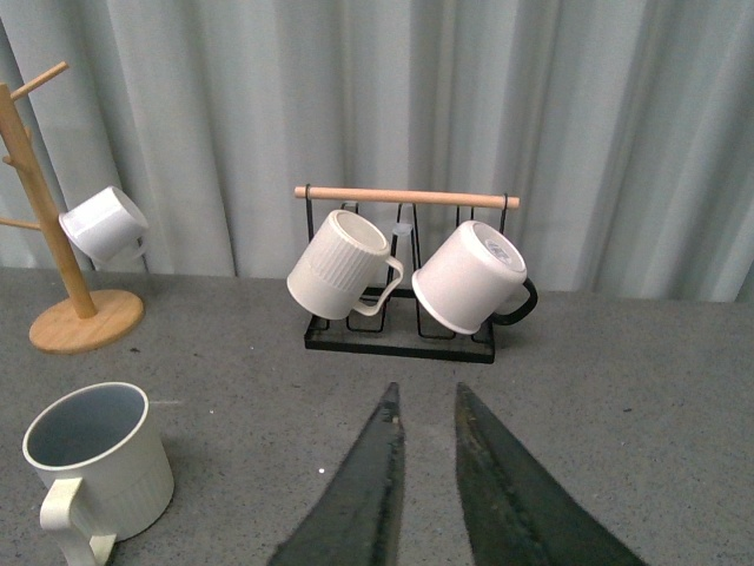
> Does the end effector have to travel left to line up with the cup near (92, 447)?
Yes.
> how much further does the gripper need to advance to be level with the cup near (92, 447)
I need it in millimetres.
180
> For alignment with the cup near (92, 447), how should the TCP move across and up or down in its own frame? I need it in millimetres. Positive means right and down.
(-236, 225)
